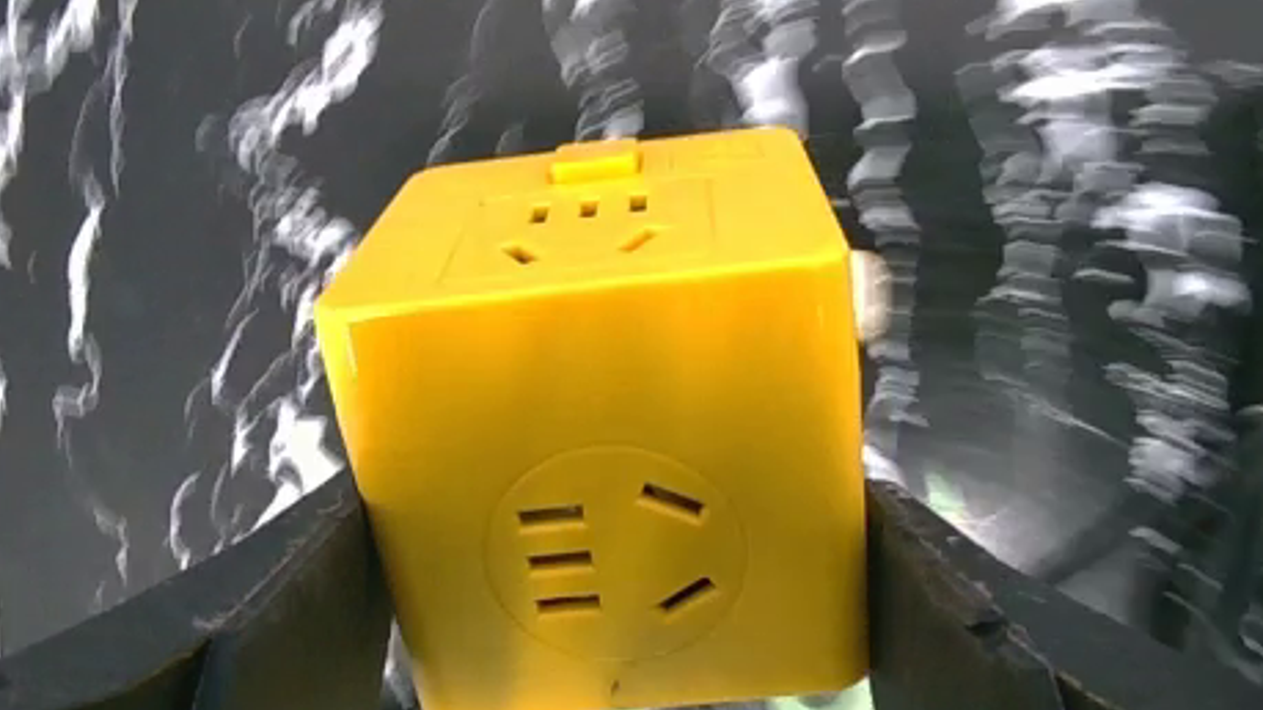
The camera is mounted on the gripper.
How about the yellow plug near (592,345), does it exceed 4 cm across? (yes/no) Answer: Yes.
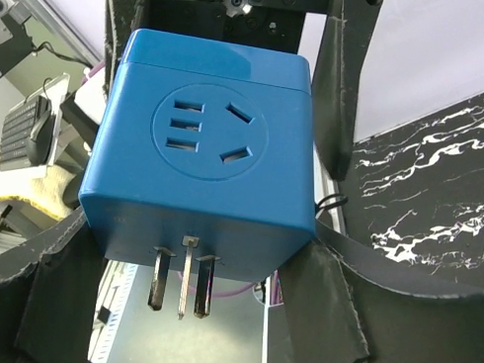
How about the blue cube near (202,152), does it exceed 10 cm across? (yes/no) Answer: No.
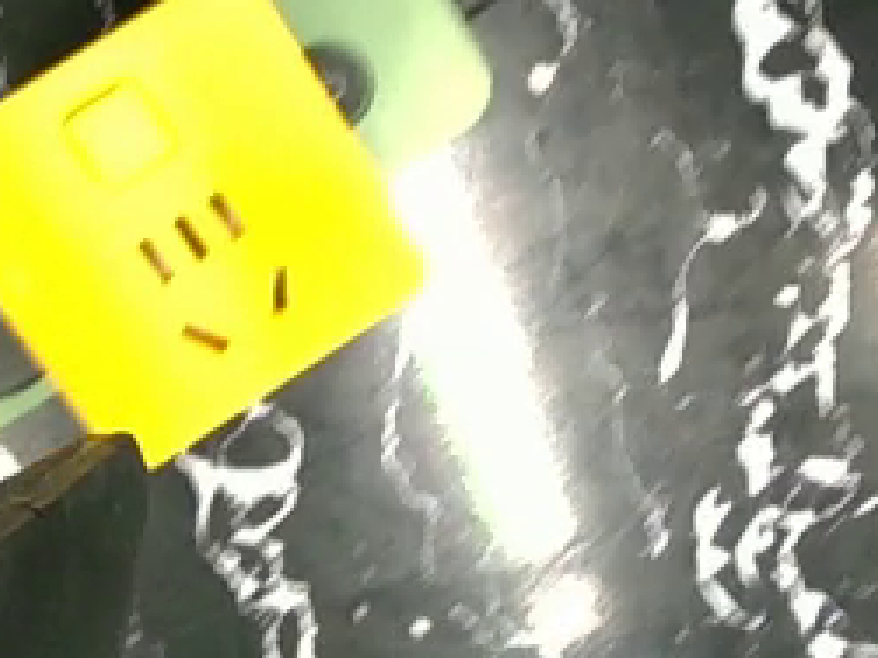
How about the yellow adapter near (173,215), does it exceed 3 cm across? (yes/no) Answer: Yes.
